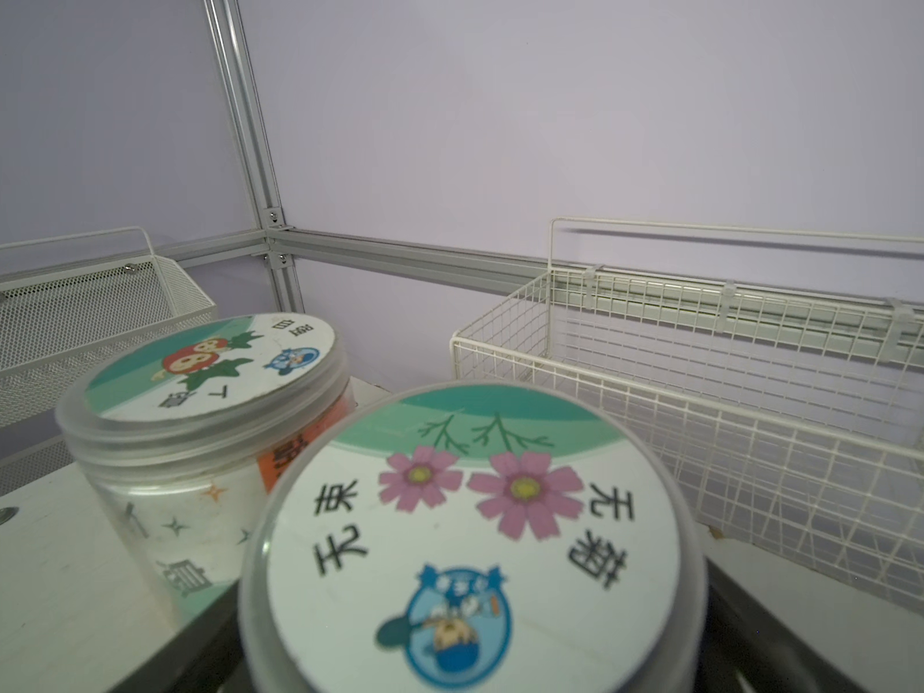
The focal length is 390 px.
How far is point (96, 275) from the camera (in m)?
0.456
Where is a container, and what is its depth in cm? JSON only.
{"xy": [477, 550], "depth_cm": 6.8}
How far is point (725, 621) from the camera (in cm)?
6.8
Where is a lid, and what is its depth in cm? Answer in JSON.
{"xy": [234, 381], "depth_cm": 12.1}
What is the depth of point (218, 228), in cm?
57.2
